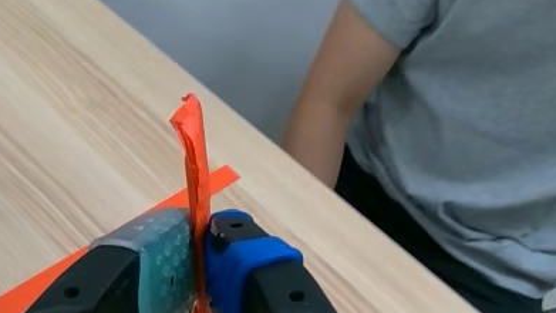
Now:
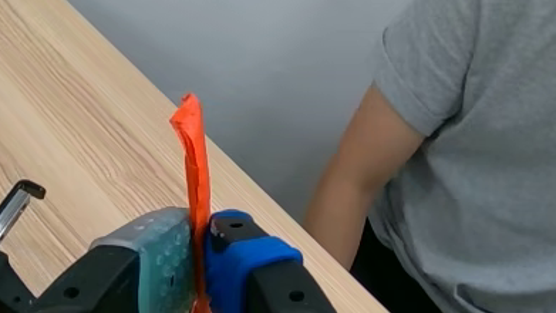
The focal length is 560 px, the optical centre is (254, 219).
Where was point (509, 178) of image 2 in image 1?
[491, 86]
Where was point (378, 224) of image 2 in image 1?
[358, 149]
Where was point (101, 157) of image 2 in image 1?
[59, 84]
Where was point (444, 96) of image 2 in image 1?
[418, 1]
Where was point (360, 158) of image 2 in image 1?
[335, 77]
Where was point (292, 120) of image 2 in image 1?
[263, 53]
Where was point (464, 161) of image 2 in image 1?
[443, 72]
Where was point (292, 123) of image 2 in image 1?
[263, 57]
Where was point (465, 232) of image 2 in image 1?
[448, 147]
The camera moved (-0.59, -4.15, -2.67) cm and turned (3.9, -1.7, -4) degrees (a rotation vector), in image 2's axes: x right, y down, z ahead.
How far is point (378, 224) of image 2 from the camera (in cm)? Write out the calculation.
Match in image 1: (358, 149)
Lens distortion: small
With the camera's turn undone = (358, 149) rotated by (-3.9, 1.7, 4) degrees = (378, 195)
Parallax in y = 195 - 224 = -29 px
Pixels from centre = 195 - 219 = -24 px
Depth = (focal length * move down - pixels from centre * move ahead) / parallax = (560 * (-4.15) - (-24) * (-2.67)) / (-29) = (-2324 - 64.08) / (-29) = -2388.08 / (-29) = 82.3 cm
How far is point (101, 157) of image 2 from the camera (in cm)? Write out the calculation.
Match in image 1: (59, 84)
Lens distortion: small
With the camera's turn undone = (59, 84) rotated by (-3.9, 1.7, 4) degrees = (88, 112)
Parallax in y = 112 - 157 = -45 px
Pixels from centre = 112 - 219 = -107 px
Depth = (focal length * move down - pixels from centre * move ahead) / parallax = (560 * (-4.15) - (-107) * (-2.67)) / (-45) = (-2324 - 285.69) / (-45) = -2609.69 / (-45) = 58.0 cm
